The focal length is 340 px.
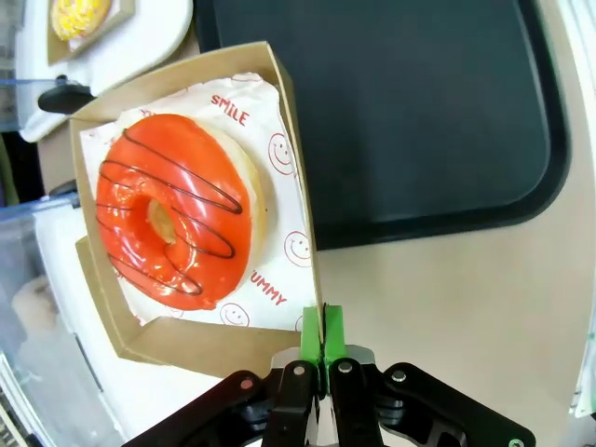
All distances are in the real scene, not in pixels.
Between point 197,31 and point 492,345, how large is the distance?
1.183 ft

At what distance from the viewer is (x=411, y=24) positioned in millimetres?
206

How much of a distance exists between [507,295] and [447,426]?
19.9 centimetres

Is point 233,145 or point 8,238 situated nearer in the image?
point 233,145

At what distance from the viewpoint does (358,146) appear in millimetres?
240

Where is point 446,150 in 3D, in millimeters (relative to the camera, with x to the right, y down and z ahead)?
(106, -56, 221)

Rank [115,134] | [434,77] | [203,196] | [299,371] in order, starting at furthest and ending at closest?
[434,77] → [115,134] → [203,196] → [299,371]

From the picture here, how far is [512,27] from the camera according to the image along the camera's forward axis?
0.600ft

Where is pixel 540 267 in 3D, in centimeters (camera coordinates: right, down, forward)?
(18.9, 3.1, 21.5)

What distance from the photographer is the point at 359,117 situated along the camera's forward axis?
23.4 centimetres

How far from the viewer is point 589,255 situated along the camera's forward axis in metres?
0.198

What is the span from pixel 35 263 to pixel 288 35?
1.306 ft

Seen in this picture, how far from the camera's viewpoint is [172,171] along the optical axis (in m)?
0.123

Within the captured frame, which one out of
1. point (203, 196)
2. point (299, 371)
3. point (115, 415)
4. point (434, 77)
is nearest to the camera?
point (299, 371)

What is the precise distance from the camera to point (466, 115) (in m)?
0.211

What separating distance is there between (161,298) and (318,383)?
8.5cm

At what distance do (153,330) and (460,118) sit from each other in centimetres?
24.8

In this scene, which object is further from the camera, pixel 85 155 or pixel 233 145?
pixel 85 155

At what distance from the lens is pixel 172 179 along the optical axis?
0.403 ft

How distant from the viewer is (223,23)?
24.5 centimetres

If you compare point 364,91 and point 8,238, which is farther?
point 8,238

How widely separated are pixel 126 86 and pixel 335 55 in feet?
0.519

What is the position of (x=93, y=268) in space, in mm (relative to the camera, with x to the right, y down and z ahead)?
(-225, 44, 324)
